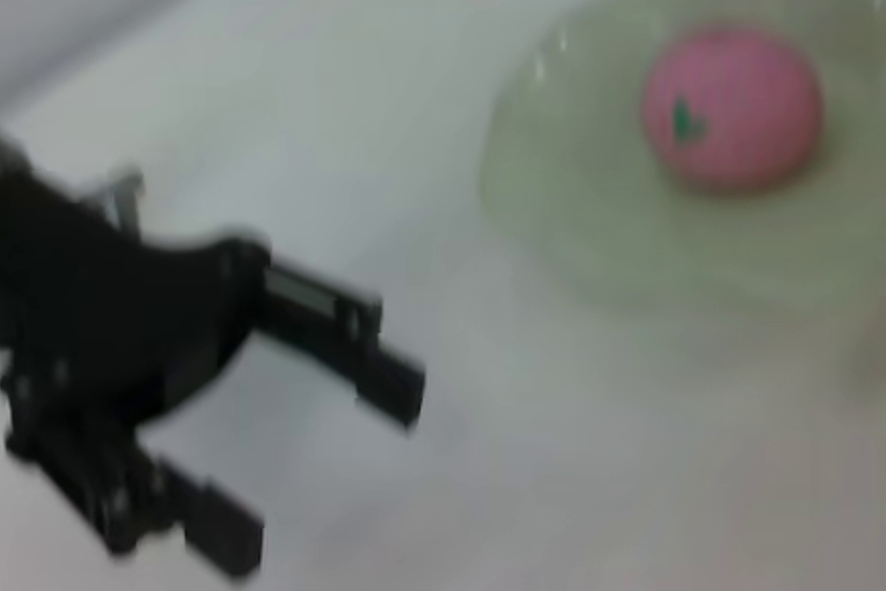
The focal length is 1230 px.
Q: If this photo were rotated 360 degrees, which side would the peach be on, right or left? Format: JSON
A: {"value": "right"}
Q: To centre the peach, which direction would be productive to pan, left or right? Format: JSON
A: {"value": "right"}
